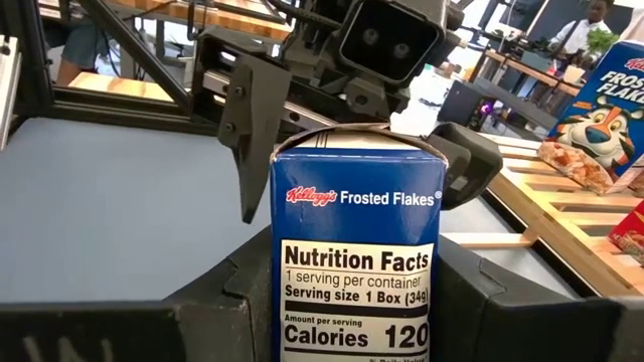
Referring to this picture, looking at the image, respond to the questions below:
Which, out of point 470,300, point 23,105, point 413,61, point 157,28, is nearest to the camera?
point 470,300

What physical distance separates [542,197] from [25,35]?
1.945 ft

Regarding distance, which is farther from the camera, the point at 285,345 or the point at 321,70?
the point at 321,70

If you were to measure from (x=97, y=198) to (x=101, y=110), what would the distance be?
0.182m

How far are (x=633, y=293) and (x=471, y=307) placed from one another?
21.7 centimetres

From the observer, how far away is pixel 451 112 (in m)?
3.396

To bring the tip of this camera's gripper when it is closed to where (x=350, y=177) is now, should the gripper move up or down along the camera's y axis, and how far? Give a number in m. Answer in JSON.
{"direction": "up", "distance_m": 0.019}

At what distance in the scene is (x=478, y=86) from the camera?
3249 mm

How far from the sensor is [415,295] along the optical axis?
0.072 metres

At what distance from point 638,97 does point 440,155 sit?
32.1 centimetres

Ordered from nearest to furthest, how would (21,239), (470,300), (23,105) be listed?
(470,300)
(21,239)
(23,105)

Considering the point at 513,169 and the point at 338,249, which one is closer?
the point at 338,249

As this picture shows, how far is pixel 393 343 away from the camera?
73 millimetres

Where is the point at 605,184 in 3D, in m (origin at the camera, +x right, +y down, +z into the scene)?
(0.262, 0.006, 0.295)

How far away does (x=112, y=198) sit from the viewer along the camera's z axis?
366 millimetres

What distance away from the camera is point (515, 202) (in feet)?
0.901

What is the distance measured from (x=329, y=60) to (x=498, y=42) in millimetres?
4223

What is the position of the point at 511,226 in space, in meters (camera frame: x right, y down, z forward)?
(0.323, 0.081, 0.543)

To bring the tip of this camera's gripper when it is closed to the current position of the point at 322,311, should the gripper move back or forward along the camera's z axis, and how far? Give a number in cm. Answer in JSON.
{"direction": "back", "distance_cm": 3.5}

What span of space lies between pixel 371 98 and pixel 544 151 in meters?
0.265

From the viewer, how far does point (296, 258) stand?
0.246ft

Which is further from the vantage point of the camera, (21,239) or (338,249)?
(21,239)

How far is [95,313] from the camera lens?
34mm

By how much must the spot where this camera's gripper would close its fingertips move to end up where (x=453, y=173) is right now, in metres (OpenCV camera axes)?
(0.061, -0.021, 0.065)

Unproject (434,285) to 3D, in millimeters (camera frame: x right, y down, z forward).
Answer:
(27, 25, 76)

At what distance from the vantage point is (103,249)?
31.1 cm

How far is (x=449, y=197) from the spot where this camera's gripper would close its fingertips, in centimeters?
11.4
